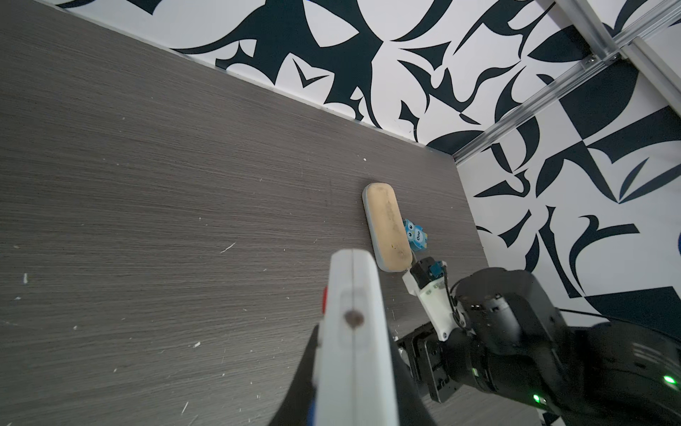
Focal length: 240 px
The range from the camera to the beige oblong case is 46.0 cm.
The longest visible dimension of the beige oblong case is 17.6 cm.
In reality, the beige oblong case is 7.3 cm wide.
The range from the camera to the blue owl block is 54.8 cm.
